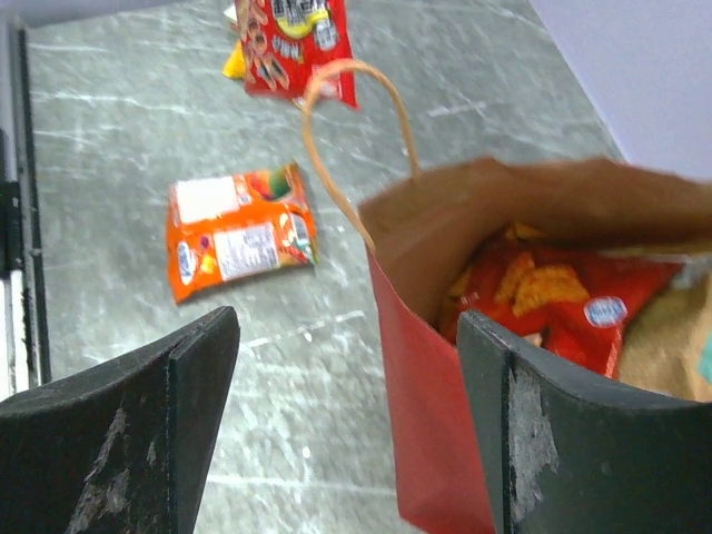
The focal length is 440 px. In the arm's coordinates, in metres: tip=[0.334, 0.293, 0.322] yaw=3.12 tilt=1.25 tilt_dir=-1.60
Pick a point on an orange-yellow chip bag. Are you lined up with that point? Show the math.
Orange-yellow chip bag: pixel (238, 225)
Where the gripper would land, going straight down: (345, 392)
Error right in the image ~ -0.117 m
Error up in the image ~ 0.166 m
Image right, in the arm's axes = (cos(yaw), sin(yaw)) = (cos(3.12), sin(3.12)) = (-1.000, 0.022)
Image up, in the arm's axes = (-sin(yaw), cos(yaw)) = (-0.022, -1.000)
Move = error right * image right + error up * image up = -0.117 * (-1.000, 0.022) + 0.166 * (-0.022, -1.000) = (0.113, -0.169) m
Goal = tip + move = (0.334, 0.293) + (0.113, -0.169) = (0.447, 0.124) m
Distance to move = sqrt(0.113**2 + (-0.169)**2) = 0.203 m
Lined up (within 0.02 m)? 0.203 >= 0.02, so no
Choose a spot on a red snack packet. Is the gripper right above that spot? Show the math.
Red snack packet: pixel (570, 299)
Where the gripper would land, going straight down: (345, 392)
Error right in the image ~ 0.157 m
Error up in the image ~ 0.051 m
Image right, in the arm's axes = (cos(yaw), sin(yaw)) = (cos(3.12), sin(3.12)) = (-1.000, 0.022)
Image up, in the arm's axes = (-sin(yaw), cos(yaw)) = (-0.022, -1.000)
Move = error right * image right + error up * image up = 0.157 * (-1.000, 0.022) + 0.051 * (-0.022, -1.000) = (-0.158, -0.048) m
Goal = tip + move = (0.334, 0.293) + (-0.158, -0.048) = (0.176, 0.245) m
Distance to move = sqrt((-0.158)**2 + (-0.048)**2) = 0.165 m
Lined up (within 0.02 m)? 0.165 >= 0.02, so no
